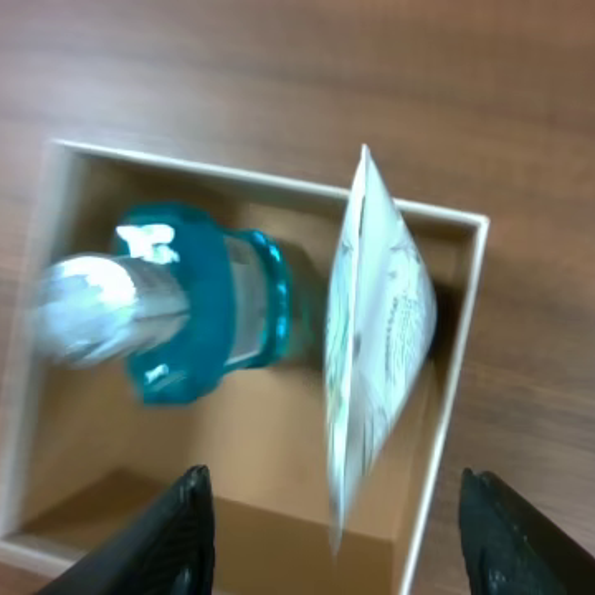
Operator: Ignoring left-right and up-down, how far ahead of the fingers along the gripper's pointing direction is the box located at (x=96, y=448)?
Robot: That'd be 173 mm.
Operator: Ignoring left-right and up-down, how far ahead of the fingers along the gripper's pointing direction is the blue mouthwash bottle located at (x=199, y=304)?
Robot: That'd be 100 mm.
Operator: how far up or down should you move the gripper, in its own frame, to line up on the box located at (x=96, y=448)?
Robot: Move the gripper 139 mm down.
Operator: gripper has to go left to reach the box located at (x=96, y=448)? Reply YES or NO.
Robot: YES.
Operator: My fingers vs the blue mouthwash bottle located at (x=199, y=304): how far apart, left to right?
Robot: Best guess: 54 mm left.
